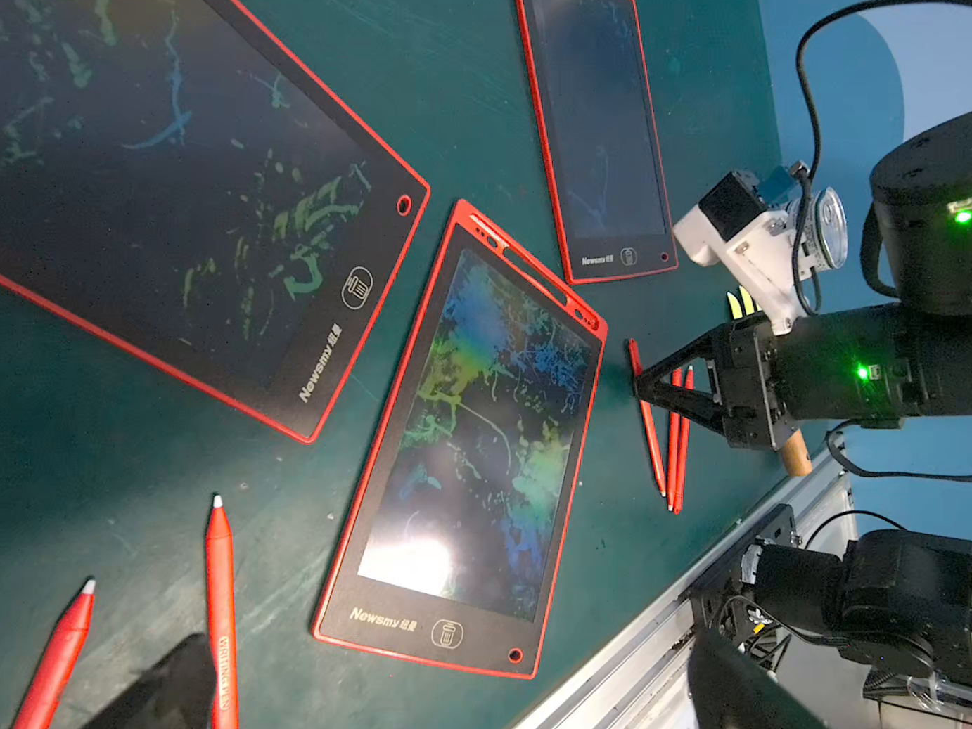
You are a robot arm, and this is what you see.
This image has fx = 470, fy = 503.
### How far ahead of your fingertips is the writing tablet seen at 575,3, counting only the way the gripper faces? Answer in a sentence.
Along the gripper's pointing direction, the writing tablet seen at 575,3 lies ahead of the fingertips by 14 inches.

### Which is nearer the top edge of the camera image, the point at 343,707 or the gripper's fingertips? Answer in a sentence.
The gripper's fingertips are nearer the top of the camera image than the point at 343,707.

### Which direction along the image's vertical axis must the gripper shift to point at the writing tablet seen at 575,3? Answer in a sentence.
The gripper, to aim squarely at the writing tablet seen at 575,3, must move in the image up.

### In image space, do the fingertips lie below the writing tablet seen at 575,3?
Yes.

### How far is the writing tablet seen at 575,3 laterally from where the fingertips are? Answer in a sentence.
The TCP must translate sideways to align with the writing tablet seen at 575,3, by 3 inches right.

